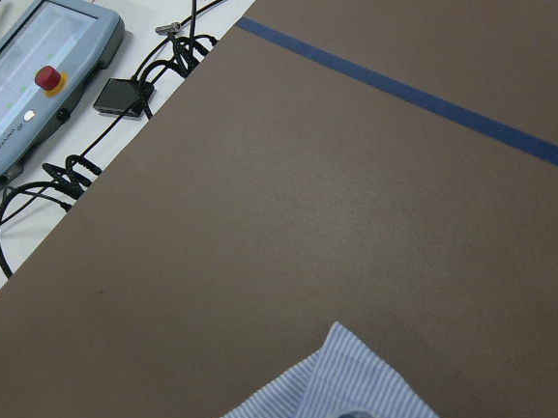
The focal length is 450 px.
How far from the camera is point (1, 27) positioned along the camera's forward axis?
2.516 feet

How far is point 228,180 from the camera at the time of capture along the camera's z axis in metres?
0.293

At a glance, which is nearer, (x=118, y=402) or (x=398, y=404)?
(x=398, y=404)

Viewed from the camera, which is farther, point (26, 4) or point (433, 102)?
point (26, 4)

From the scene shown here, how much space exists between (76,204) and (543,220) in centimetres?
30.6

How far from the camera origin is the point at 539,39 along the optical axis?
0.250 meters

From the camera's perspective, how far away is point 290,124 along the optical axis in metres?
0.293

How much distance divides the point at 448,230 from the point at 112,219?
0.734ft

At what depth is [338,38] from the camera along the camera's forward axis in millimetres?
310

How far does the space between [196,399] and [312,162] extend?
0.488 feet

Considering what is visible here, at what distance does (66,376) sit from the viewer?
275 millimetres

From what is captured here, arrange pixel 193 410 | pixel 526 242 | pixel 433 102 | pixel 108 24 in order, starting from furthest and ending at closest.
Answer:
1. pixel 108 24
2. pixel 433 102
3. pixel 193 410
4. pixel 526 242

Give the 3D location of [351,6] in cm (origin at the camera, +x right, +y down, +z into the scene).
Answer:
(5.2, -14.5, 31.9)

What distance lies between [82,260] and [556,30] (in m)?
0.329

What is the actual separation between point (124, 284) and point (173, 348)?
0.198 feet

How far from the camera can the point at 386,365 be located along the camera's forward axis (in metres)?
0.190

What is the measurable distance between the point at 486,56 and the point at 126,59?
1.528 ft

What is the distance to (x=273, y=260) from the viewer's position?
255 mm

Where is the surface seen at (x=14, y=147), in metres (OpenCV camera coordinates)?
(-0.316, -0.074, 0.536)

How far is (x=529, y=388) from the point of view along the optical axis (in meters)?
0.183

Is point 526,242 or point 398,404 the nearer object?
point 398,404

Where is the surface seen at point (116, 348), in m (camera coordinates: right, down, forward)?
(-0.098, 0.084, 0.270)

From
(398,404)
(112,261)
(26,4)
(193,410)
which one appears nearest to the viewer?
(398,404)
